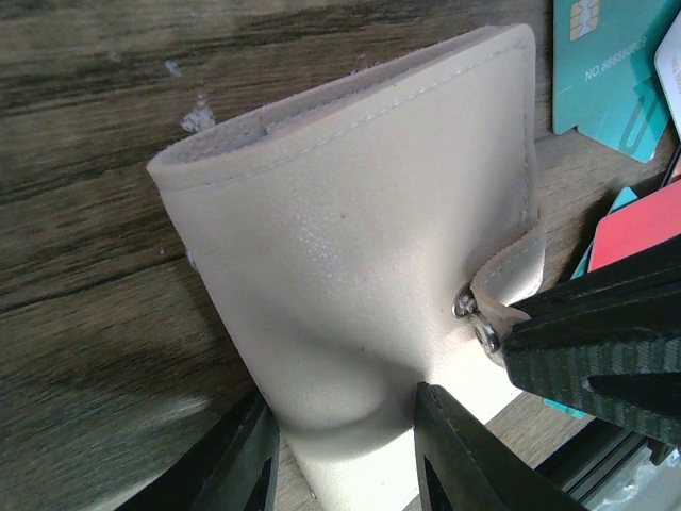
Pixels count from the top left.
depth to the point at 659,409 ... 7.5 cm.
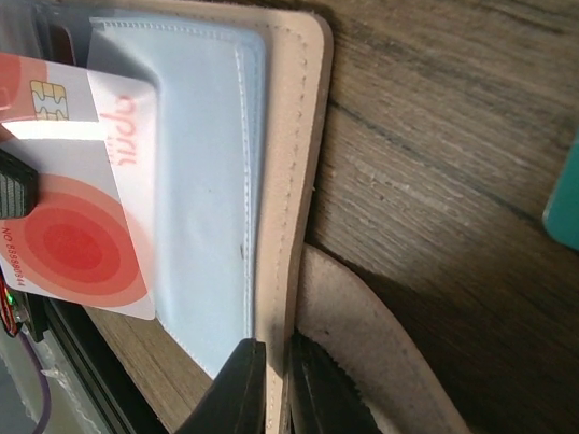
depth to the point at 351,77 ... 6.6 cm.
